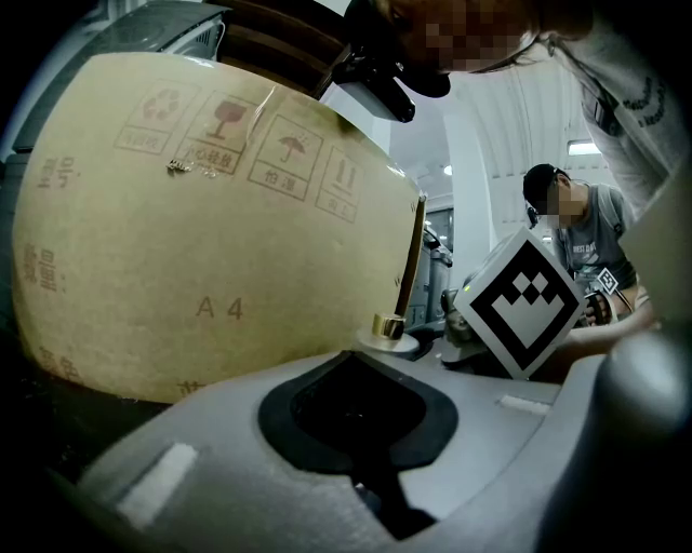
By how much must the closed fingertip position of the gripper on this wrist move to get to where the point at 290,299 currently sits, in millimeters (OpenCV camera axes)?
(-60, -31, 29)

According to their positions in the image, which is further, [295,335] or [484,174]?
[484,174]

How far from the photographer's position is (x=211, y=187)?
3.36 inches

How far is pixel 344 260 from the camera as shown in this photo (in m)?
0.170

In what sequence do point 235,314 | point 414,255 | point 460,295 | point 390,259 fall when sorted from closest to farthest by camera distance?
point 460,295 → point 235,314 → point 390,259 → point 414,255

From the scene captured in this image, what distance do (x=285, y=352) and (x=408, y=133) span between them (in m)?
5.773

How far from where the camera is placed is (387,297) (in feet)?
0.776

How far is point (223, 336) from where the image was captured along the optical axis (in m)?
0.106

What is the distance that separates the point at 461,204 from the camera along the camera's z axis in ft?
3.132

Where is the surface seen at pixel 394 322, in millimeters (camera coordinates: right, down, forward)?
(42, 44, 144)

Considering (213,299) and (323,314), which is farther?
(323,314)

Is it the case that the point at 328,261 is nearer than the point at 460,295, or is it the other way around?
the point at 460,295

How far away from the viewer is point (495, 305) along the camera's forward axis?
2.63 inches

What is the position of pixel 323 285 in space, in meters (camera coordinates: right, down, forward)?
(-0.024, 0.011, 0.159)

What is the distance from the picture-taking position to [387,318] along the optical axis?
147 mm

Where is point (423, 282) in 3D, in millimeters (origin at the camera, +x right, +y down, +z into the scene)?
(422, 46, 878)

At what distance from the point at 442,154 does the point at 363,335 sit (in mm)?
6427

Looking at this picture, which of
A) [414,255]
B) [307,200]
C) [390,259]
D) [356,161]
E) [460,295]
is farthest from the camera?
[414,255]

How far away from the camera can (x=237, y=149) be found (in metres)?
0.089

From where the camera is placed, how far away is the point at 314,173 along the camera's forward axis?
13.0cm

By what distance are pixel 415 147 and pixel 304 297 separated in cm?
606.2

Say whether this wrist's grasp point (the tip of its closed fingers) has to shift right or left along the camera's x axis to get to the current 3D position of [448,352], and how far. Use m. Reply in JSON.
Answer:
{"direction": "right", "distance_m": 0.059}

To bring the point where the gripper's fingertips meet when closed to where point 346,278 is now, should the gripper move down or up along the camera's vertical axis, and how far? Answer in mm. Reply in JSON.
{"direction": "up", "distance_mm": 49}

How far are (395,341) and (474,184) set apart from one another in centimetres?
129.7

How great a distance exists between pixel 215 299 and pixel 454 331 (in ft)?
0.576

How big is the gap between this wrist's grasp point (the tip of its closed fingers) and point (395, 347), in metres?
0.042

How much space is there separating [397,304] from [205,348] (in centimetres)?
28.1
